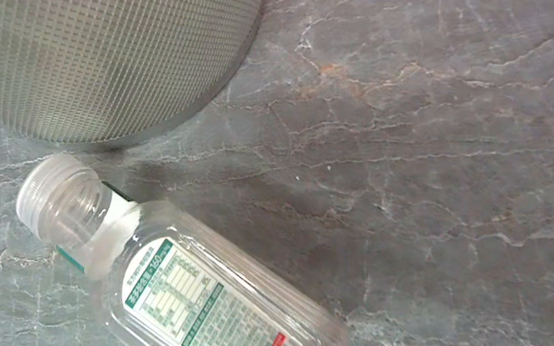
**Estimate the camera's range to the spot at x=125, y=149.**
10.4 inches

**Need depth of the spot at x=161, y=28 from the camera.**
7.2 inches

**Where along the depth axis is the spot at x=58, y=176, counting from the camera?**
8.3 inches

